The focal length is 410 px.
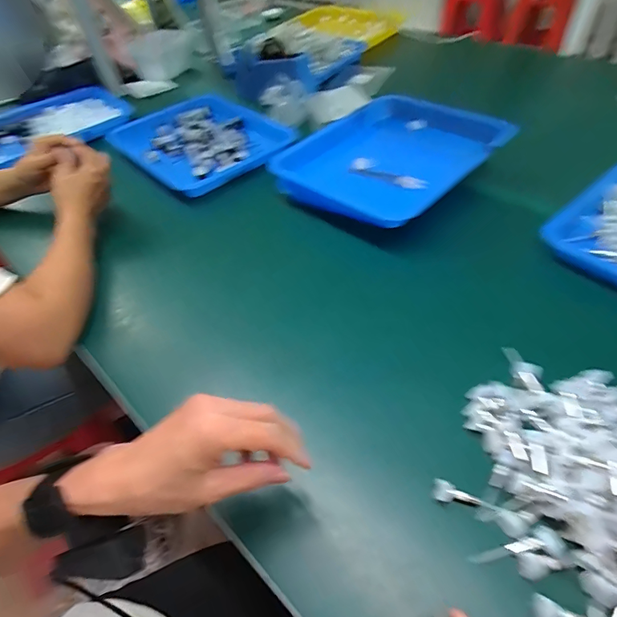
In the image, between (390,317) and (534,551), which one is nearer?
(534,551)

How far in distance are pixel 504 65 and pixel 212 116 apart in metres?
0.805

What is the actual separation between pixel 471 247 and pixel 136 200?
0.573 m

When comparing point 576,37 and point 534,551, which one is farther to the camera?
point 576,37

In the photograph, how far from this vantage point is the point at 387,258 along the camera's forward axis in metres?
0.653

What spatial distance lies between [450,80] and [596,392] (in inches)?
42.69

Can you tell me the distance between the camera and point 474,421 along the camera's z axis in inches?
15.30

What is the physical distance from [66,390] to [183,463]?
478 millimetres

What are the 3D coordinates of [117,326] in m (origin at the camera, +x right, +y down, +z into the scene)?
(-0.248, 0.024, 0.517)

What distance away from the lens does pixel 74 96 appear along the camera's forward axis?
0.956 metres

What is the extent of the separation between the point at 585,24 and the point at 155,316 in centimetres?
141.6

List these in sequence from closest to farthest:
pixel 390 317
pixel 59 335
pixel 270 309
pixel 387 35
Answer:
pixel 59 335 < pixel 270 309 < pixel 390 317 < pixel 387 35

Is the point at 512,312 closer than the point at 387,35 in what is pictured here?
Yes

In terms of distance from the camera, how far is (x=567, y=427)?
36.5 centimetres

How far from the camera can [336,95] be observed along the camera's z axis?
89.4cm

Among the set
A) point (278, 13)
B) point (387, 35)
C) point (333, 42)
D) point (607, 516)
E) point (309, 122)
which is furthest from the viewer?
point (278, 13)

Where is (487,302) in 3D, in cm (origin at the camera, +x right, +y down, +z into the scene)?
(29.8, -0.9, 68.7)

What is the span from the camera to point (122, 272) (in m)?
0.564

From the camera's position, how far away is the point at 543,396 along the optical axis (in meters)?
0.391

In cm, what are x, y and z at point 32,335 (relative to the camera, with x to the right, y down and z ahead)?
(-30.0, 3.0, 43.0)

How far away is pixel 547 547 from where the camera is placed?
316 millimetres

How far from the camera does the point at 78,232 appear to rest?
1.858 feet

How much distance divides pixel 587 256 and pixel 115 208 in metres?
0.698
